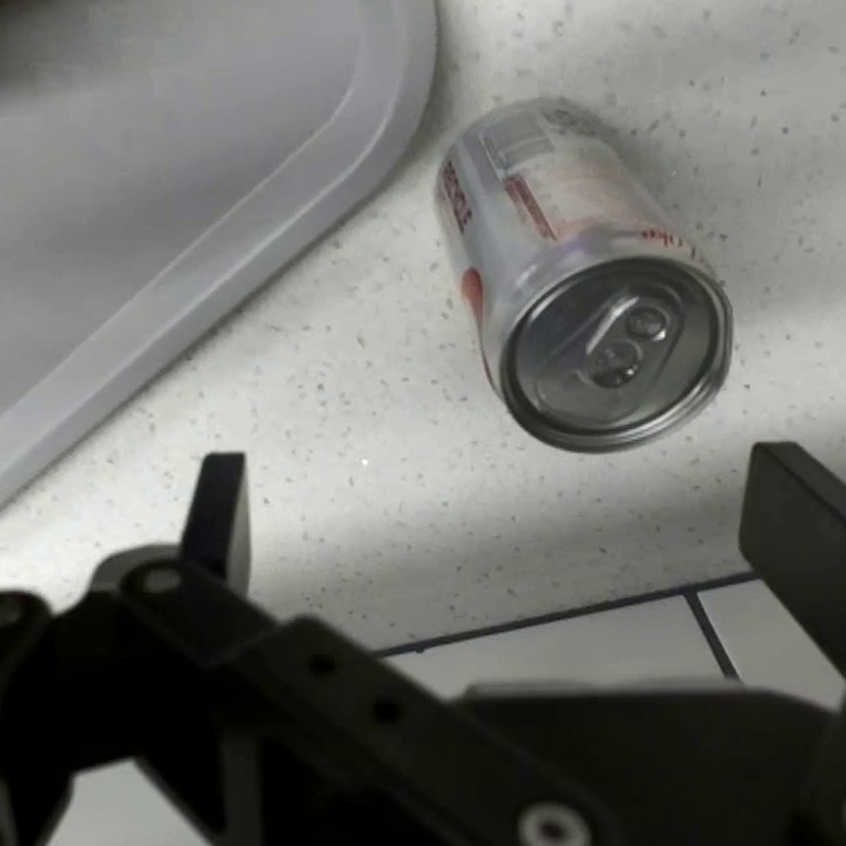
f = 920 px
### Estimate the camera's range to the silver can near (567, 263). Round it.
0.20 meters

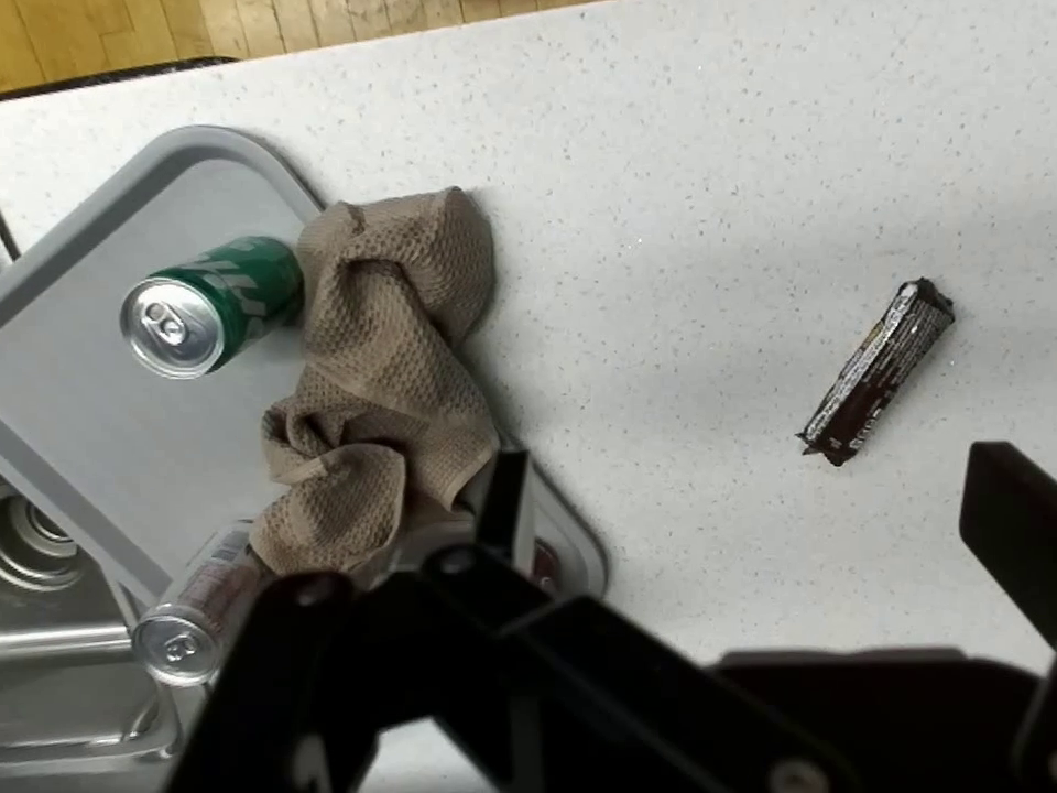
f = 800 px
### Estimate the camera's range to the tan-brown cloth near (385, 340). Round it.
0.45 meters

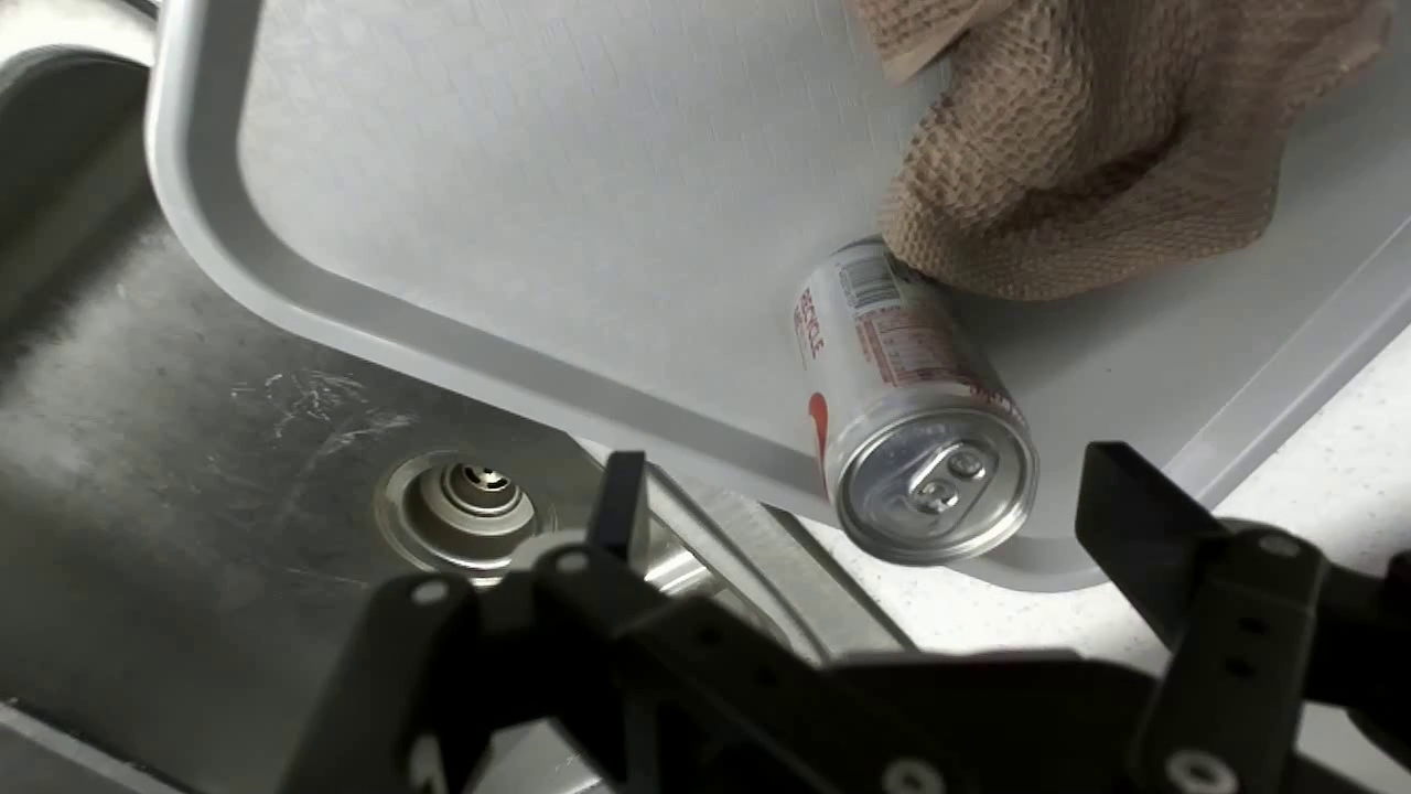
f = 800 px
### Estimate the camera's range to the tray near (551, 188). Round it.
0.27 meters

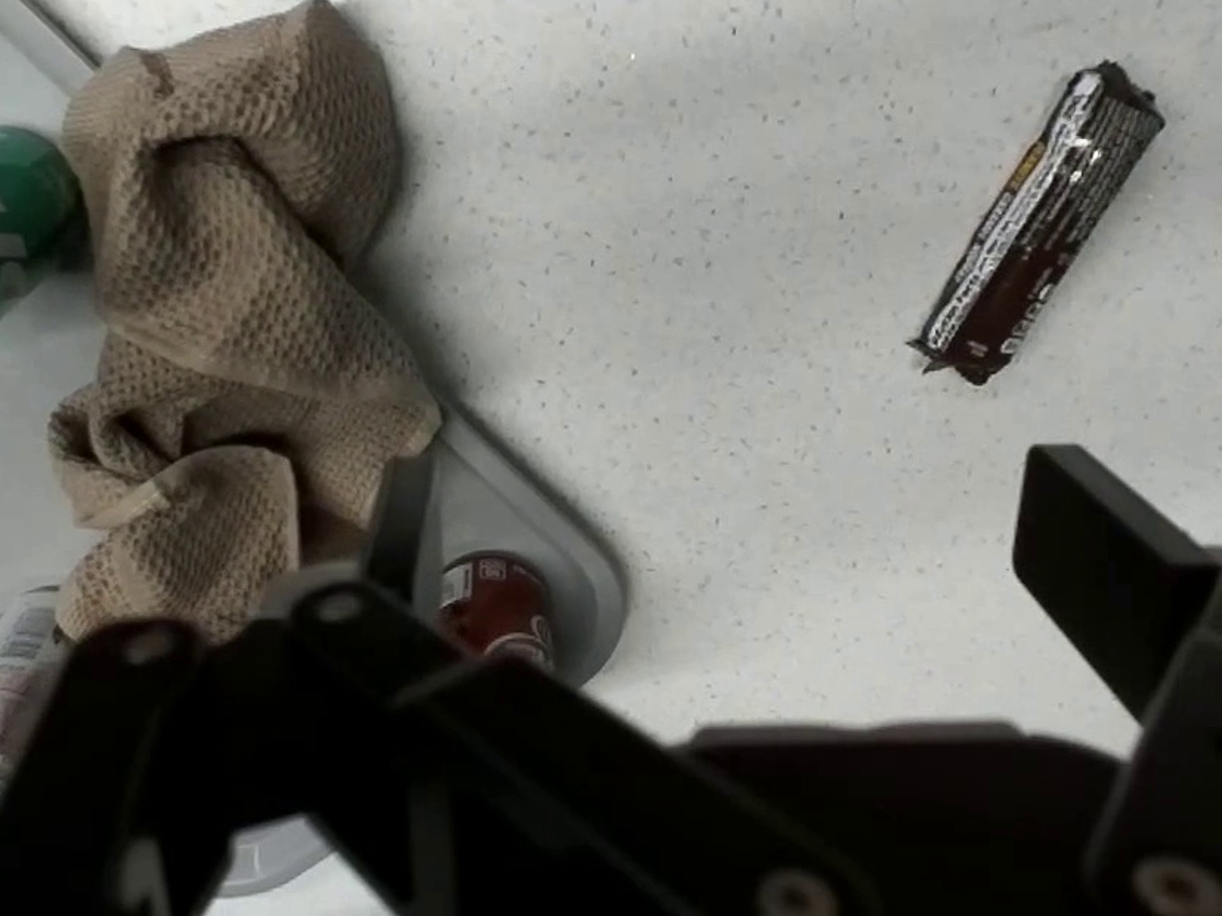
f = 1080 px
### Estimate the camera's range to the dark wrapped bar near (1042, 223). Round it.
0.40 meters

